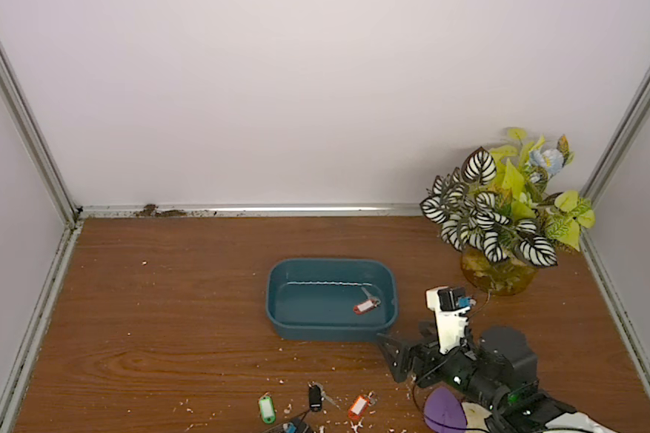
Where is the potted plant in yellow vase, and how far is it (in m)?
(499, 209), 0.906 m
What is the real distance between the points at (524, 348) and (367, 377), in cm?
36.9
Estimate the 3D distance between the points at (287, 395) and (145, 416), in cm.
24.9
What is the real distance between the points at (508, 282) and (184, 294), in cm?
65.0
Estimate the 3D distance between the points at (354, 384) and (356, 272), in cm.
22.0
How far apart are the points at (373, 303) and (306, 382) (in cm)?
21.8
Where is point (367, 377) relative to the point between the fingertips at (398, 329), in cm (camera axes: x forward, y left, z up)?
12.6, 3.2, -10.4
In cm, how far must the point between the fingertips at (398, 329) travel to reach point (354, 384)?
17.3
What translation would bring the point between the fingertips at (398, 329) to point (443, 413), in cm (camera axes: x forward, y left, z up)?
5.2, -8.6, -14.9
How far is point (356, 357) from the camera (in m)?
1.001
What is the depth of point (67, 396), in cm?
96.4
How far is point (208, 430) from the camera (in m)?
0.917
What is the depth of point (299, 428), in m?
0.746
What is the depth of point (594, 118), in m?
1.083
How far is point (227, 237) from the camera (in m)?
1.212
